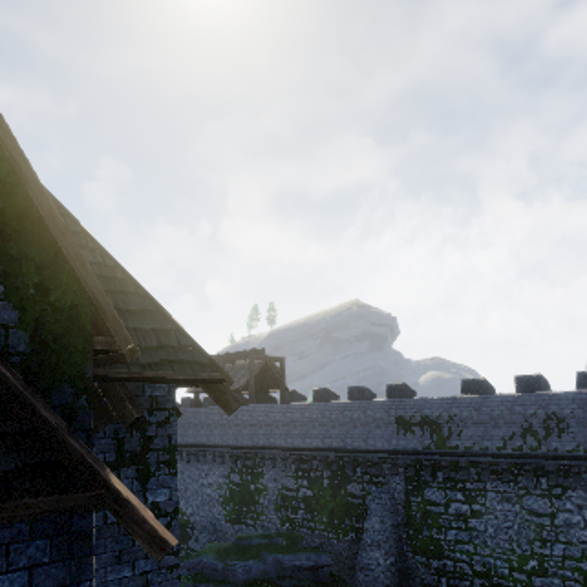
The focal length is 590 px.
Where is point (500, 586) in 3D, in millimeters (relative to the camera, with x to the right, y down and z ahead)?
(9130, 12962, 23749)

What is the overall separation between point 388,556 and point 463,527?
414cm

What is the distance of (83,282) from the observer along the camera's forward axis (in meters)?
4.58

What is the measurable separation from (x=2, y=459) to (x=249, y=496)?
3473 cm

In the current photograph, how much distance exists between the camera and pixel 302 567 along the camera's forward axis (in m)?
27.4

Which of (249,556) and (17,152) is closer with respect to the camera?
(17,152)

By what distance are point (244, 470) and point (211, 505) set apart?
440 cm

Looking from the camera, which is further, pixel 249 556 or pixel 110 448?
pixel 249 556

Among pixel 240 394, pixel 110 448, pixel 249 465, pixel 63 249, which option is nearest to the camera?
pixel 63 249

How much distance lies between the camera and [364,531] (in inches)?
1114

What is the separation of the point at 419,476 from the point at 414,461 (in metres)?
0.76

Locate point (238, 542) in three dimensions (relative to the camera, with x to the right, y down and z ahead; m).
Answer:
(-3.00, 13.61, 30.08)

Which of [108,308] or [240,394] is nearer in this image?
[108,308]

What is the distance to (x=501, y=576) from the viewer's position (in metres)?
23.8

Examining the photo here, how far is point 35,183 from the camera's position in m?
4.48

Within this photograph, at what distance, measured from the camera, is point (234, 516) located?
3671 centimetres

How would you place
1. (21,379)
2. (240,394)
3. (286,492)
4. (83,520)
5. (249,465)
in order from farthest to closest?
1. (240,394)
2. (249,465)
3. (286,492)
4. (83,520)
5. (21,379)

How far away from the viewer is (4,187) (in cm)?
433

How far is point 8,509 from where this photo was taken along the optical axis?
318cm

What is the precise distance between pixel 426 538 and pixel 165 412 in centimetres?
2258

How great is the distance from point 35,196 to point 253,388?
34025mm

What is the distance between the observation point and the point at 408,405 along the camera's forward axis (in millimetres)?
28000

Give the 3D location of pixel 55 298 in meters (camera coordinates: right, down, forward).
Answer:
(-1.74, 0.08, 4.41)
